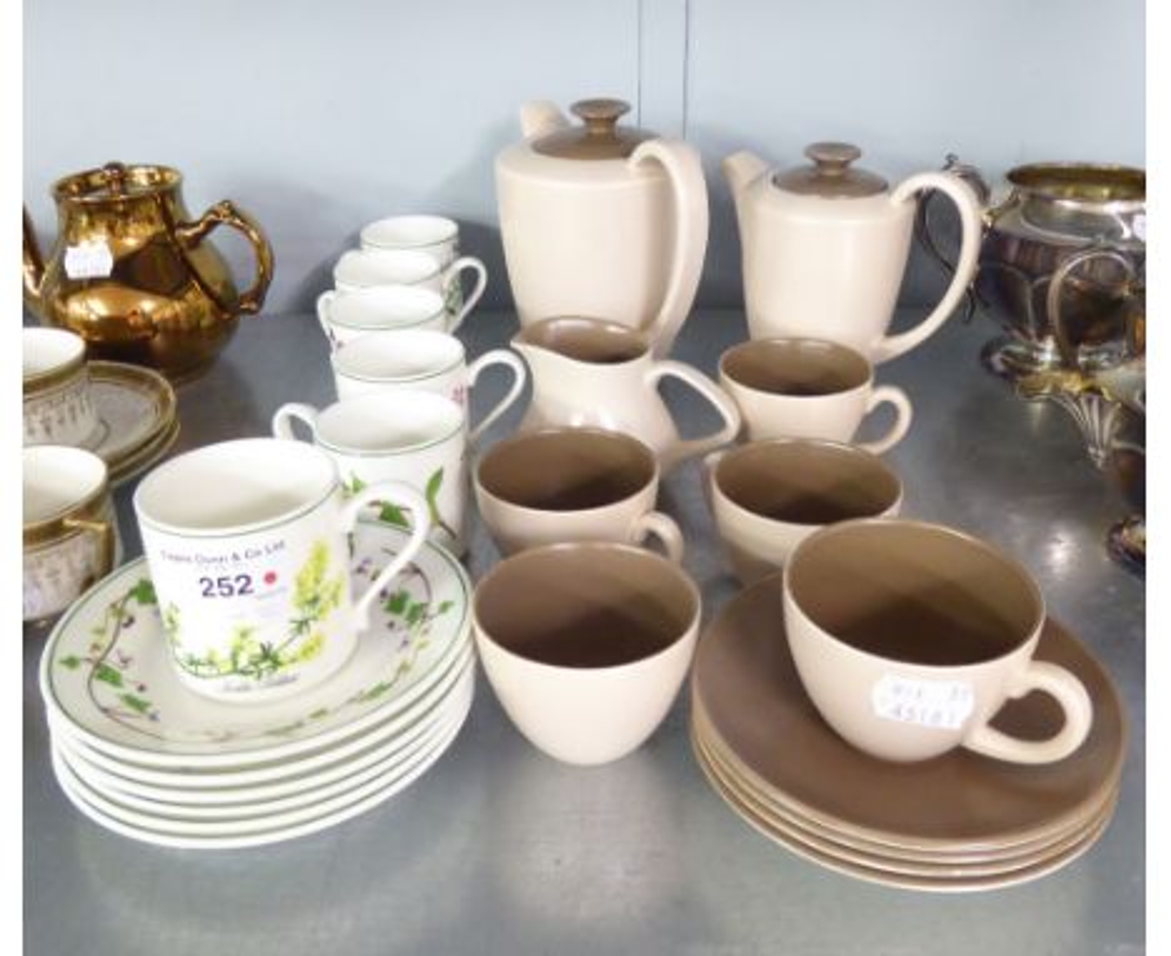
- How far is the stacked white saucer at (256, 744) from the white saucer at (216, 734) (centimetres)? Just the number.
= 2.1
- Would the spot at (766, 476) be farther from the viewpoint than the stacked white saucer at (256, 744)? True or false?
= True
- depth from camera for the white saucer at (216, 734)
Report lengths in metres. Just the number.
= 0.573
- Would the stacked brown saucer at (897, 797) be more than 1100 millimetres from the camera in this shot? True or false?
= False
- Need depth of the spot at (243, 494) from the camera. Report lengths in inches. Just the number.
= 24.4
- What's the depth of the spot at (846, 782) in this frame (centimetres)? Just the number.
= 55.6
